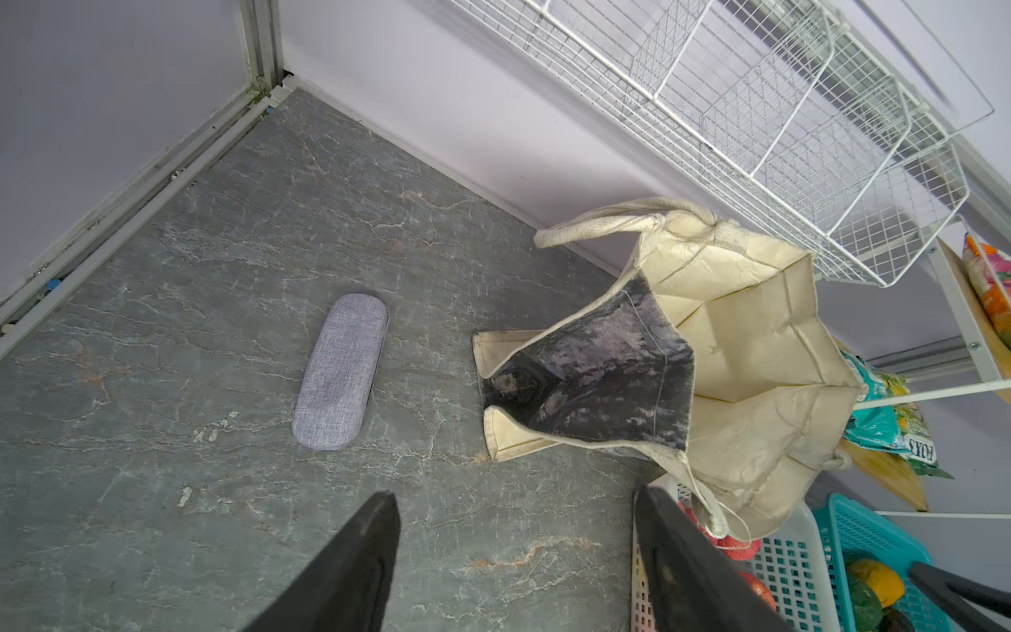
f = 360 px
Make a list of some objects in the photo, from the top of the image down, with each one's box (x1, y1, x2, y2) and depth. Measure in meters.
1. beige tote bag: [473, 198, 859, 540], 0.379 m
2. gray fabric glasses case: [292, 294, 388, 450], 0.342 m
3. teal snack bag: [840, 349, 908, 453], 0.469 m
4. wooden shelf: [840, 439, 929, 511], 0.497 m
5. white plastic basket: [630, 486, 840, 632], 0.475 m
6. teal plastic basket: [814, 494, 950, 632], 0.562 m
7. yellow vegetable: [847, 559, 905, 608], 0.547 m

